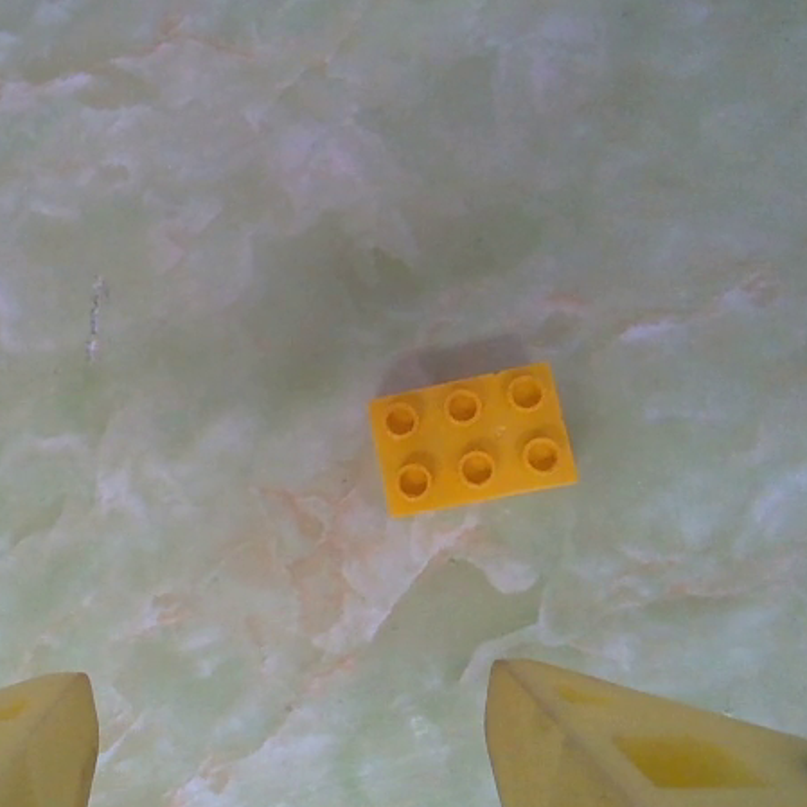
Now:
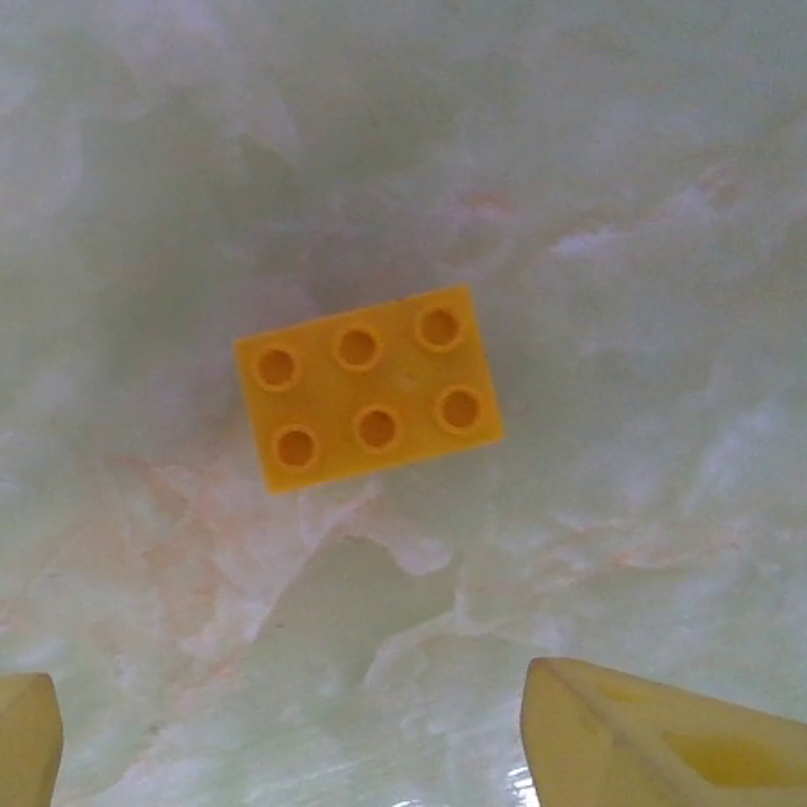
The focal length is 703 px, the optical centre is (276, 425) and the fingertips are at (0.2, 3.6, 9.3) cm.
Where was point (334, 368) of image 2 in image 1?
[444, 422]
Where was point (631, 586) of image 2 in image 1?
[691, 612]
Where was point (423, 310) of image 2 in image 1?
[513, 380]
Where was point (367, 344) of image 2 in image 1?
[470, 405]
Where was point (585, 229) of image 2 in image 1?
[647, 320]
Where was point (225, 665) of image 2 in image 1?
[348, 659]
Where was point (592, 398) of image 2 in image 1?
[654, 454]
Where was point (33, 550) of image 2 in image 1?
[201, 559]
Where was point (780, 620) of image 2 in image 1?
out of view
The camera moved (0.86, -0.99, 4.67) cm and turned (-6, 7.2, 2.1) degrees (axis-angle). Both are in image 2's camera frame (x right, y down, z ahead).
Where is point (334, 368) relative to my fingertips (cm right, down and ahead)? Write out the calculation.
Same point in image 1: (444, 422)
Lens distortion: small
Corrected for the turn = (444, 422) rotated by (6, -7.2, -2.1) degrees = (352, 344)
Disparity in y = 344 - 368 = -24 px
Pixels from centre = 344 - 425 = -81 px
Depth = (focal length * move down - pixels from centre * move ahead) / disparity = (703 * (-0.99) - (-81) * 4.67) / (-24) = (-695.97 - (-378.27)) / (-24) = -317.7 / (-24) = 13.2 cm
Right of the camera = (x - centre x) * depth / focal length = (334 - 276) * 13.2 / 703 = 1.1 cm
Down from the camera = (y - centre y) * depth / focal length = (368 - 425) * 13.2 / 703 = -1.1 cm
Offset = (right, down, depth) - fingertips = (1.1, -1.1, 13.2) - (0.2, 3.6, 9.3) = (0.9, -4.7, 3.9) cm
Would the fingertips close on that exact spot? no
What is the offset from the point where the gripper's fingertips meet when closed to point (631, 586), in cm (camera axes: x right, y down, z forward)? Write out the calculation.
Same point in image 1: (691, 612)
Lens distortion: small
Corrected for the turn = (691, 612) rotated by (6, -7.2, -2.1) degrees = (577, 514)
Disparity in y = 514 - 586 = -72 px
Pixels from centre = 514 - 425 = 89 px
Depth = (focal length * move down - pixels from centre * move ahead) / disparity = (703 * (-0.99) - 89 * 4.67) / (-72) = (-695.97 - 415.63) / (-72) = -1111.6 / (-72) = 15.4 cm
Right of the camera = (x - centre x) * depth / focal length = (631 - 276) * 15.4 / 703 = 7.8 cm
Down from the camera = (y - centre y) * depth / focal length = (586 - 425) * 15.4 / 703 = 3.5 cm
Offset = (right, down, depth) - fingertips = (7.8, 3.5, 15.4) - (0.2, 3.6, 9.3) = (7.6, -0.1, 6.1) cm
Would the fingertips close on that exact spot? no
